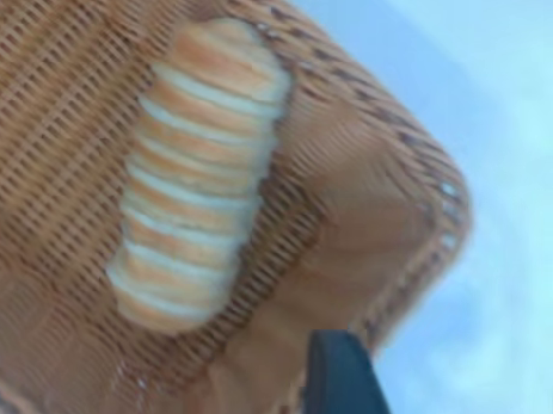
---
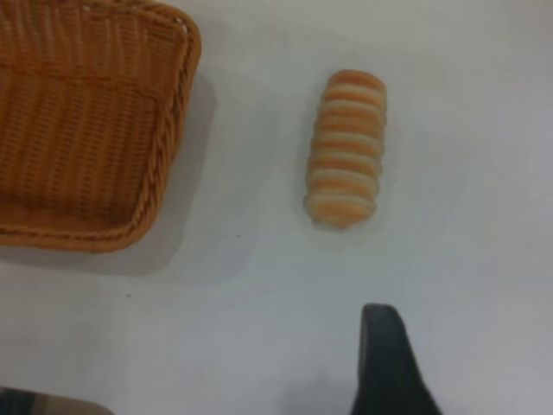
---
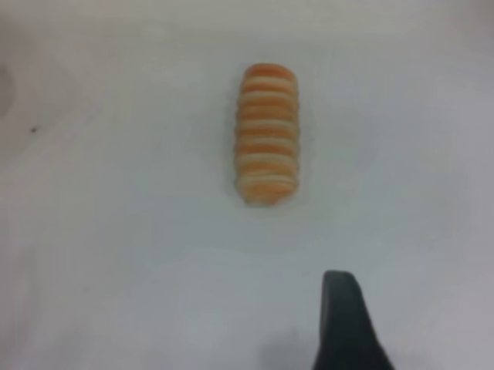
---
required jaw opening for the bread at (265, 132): 6.1 cm
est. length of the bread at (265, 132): 14.1 cm
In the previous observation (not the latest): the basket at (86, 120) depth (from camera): 47.5 cm
